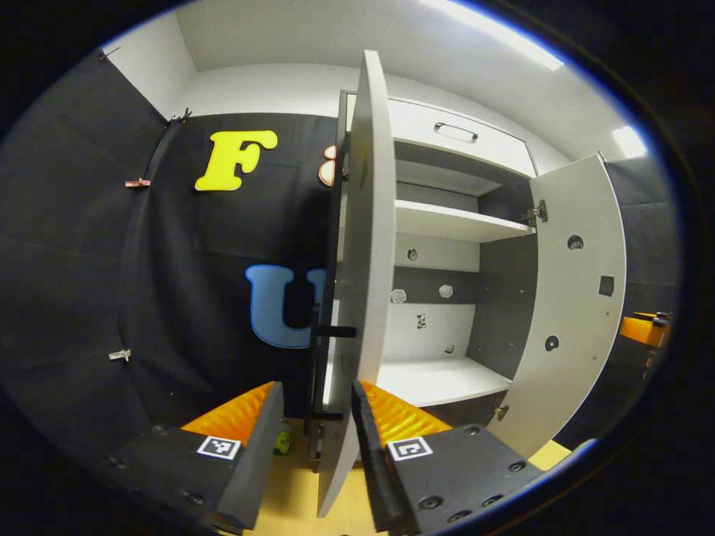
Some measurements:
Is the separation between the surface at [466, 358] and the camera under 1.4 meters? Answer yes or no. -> Yes
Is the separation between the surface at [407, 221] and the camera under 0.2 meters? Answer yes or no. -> No
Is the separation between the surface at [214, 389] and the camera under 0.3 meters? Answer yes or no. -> No
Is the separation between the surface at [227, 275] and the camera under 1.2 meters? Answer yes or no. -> Yes
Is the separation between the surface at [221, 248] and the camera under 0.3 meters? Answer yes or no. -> No
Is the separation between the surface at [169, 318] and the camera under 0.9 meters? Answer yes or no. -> Yes
